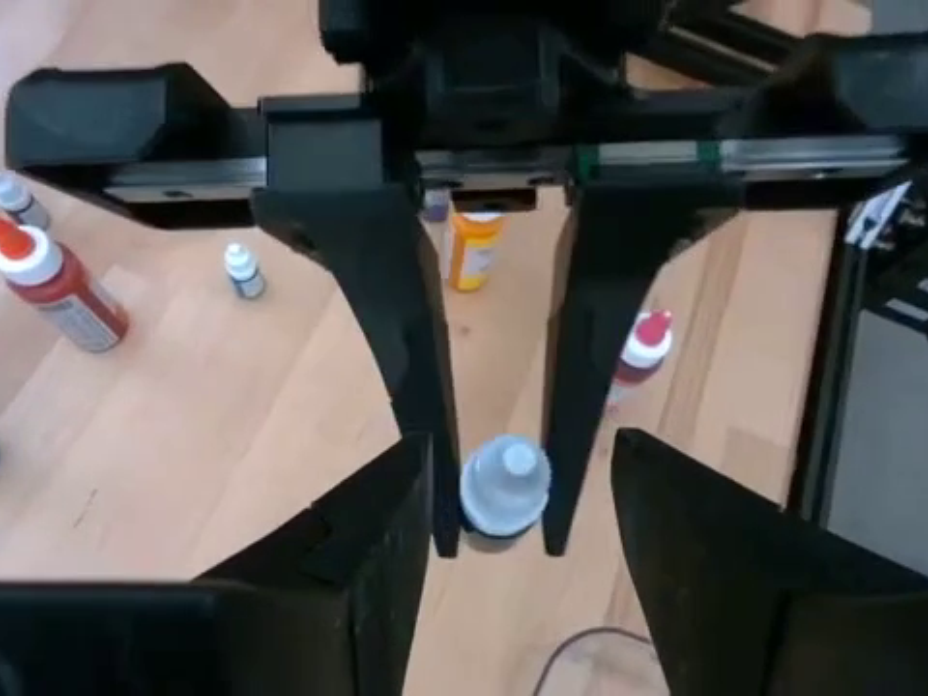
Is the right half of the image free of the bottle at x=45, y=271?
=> yes
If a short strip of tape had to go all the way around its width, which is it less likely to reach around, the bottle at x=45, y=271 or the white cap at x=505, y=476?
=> the bottle
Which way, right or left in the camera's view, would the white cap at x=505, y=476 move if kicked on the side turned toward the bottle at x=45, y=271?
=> right
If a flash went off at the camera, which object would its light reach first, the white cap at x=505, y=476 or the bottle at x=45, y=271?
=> the white cap
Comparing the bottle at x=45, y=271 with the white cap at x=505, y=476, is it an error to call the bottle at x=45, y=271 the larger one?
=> no
